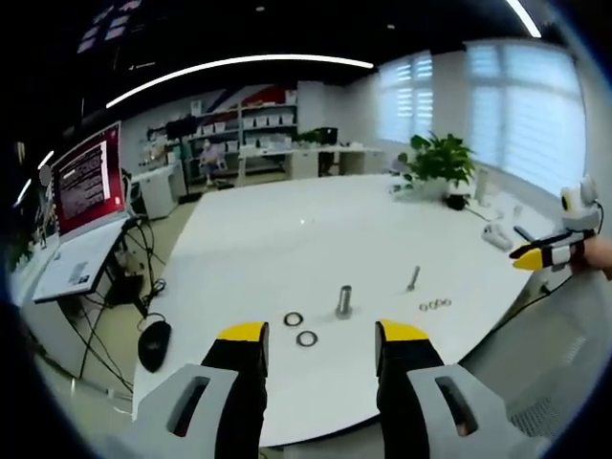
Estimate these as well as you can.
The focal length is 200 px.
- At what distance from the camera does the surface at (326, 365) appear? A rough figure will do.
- 10 inches.
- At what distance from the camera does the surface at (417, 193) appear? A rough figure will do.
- 35 inches.
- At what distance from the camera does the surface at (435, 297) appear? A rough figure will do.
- 14 inches.
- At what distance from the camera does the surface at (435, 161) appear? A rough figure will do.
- 31 inches.
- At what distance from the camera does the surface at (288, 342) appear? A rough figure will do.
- 12 inches.
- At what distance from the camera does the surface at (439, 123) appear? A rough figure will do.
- 90 inches.
